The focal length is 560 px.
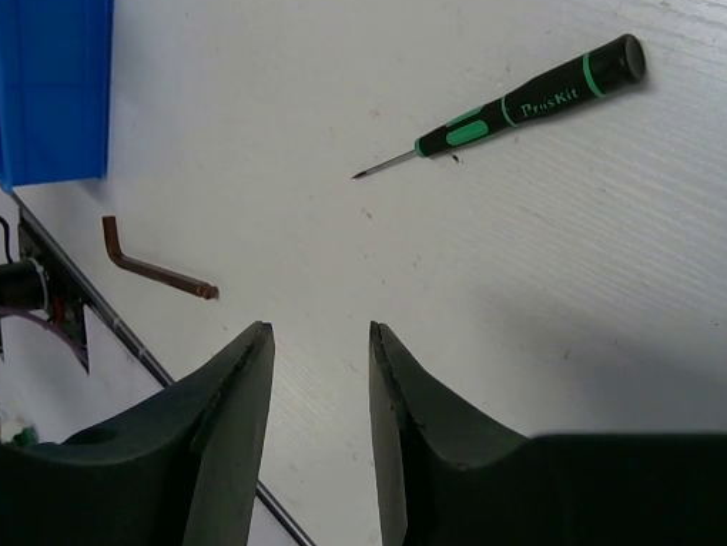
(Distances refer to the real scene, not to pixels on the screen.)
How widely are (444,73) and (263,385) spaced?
0.175 metres

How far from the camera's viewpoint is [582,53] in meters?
0.208

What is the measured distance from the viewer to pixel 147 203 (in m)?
0.463

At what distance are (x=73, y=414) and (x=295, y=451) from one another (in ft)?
1.607

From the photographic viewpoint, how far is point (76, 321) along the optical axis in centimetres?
62.8

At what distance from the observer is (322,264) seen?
32.9 centimetres

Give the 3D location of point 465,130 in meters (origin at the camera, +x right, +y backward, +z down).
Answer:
(0.042, -0.233, -0.059)

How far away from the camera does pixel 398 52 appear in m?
0.262

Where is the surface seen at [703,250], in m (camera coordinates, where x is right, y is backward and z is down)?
(0.117, -0.194, -0.008)

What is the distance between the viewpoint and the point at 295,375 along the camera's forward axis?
1.216 ft

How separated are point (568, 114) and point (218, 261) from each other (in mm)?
270

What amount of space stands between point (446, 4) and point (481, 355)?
0.518 ft

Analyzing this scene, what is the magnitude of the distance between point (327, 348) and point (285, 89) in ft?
0.511

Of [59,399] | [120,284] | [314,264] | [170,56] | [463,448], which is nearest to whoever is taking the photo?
[463,448]

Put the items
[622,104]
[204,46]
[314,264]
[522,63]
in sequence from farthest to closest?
[204,46], [314,264], [522,63], [622,104]

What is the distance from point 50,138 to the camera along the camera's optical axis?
0.452m

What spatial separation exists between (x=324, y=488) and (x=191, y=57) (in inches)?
12.06

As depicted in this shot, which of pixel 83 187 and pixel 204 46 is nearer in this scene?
pixel 204 46

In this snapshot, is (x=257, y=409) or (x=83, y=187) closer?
(x=257, y=409)

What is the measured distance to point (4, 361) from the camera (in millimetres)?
961

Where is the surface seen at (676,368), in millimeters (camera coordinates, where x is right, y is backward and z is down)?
(115, -208, 35)

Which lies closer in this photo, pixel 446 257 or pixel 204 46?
pixel 446 257

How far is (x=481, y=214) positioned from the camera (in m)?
0.250
